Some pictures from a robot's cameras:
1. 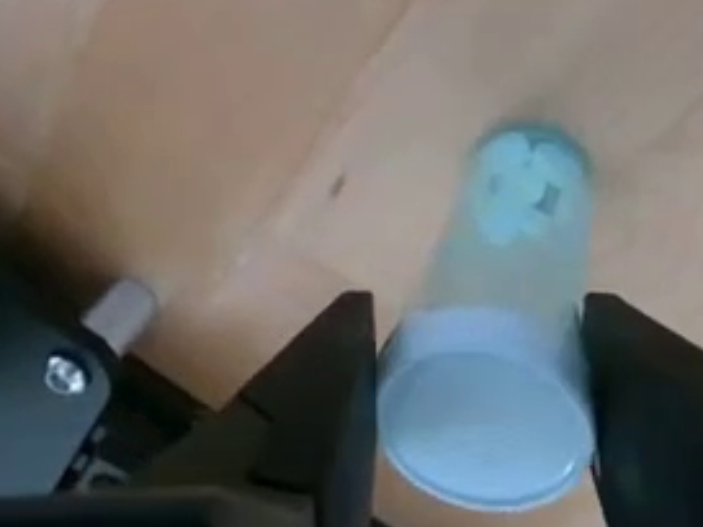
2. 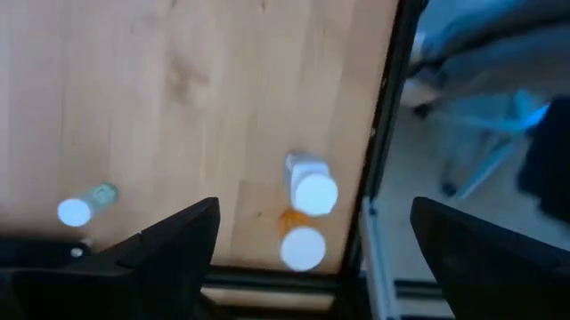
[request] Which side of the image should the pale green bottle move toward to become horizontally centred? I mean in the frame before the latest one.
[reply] left
